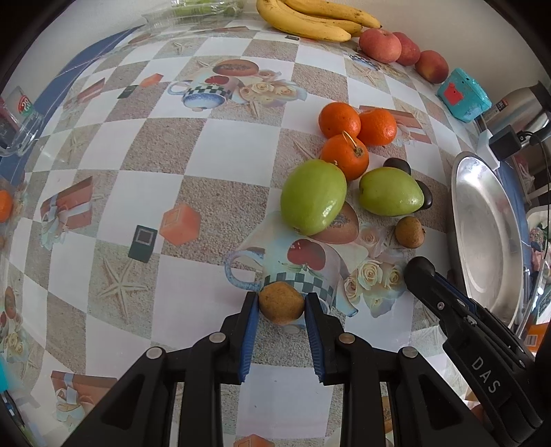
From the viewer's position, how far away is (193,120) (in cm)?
15.3

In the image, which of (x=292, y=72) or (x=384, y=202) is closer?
(x=384, y=202)

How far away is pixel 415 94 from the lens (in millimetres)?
215

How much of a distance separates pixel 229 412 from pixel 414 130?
1.089 ft

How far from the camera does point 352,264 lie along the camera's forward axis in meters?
0.14

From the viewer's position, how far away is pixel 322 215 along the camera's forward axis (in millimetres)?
117

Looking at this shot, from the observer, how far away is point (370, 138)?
15.2cm

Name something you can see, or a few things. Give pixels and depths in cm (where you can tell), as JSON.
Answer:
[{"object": "steel bowl", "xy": [482, 226]}, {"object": "green mango", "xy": [312, 196], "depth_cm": 11.5}, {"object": "small brown fruit", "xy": [281, 303], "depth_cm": 11.1}]

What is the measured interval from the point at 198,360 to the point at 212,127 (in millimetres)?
169

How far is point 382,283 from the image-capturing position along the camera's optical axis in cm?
14.5

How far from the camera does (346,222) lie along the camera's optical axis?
0.15 meters

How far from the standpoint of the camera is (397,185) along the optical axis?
0.13 m

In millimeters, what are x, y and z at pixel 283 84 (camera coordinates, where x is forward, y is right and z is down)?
(175, 4, -164)

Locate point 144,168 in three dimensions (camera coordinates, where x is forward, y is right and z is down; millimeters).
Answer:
(138, -108, -60)

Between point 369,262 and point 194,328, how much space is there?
0.13 m

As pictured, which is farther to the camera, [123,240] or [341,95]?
[341,95]

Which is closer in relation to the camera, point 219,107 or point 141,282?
point 141,282

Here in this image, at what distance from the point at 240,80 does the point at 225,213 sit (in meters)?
0.15
